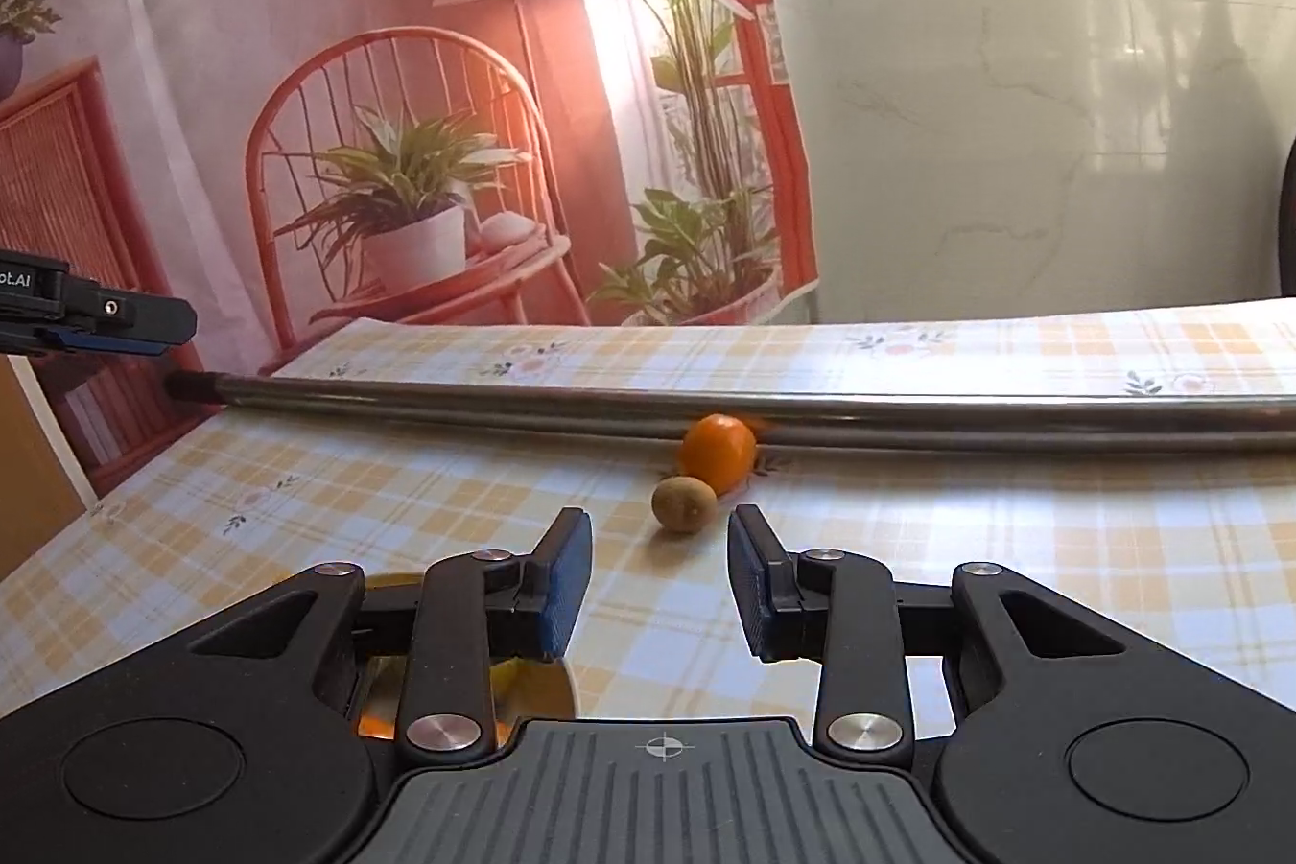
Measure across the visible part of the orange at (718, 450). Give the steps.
Physical span: about 3.6 cm
Edges: (687, 431), (750, 471)
Apparent span = sqrt((750 - 687)^2 + (471 - 431)^2) = 75 px
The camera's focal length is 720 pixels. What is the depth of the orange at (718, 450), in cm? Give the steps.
Depth = focal length * physical span / apparent span = 720 * 3.6 / 75 = 34.6 cm
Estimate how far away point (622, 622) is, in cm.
28.0
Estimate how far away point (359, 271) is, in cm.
83.2
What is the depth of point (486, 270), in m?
0.93
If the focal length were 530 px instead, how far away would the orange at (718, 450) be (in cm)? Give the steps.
Depth = focal length * physical span / apparent span = 530 * 3.6 / 75 = 25.4 cm
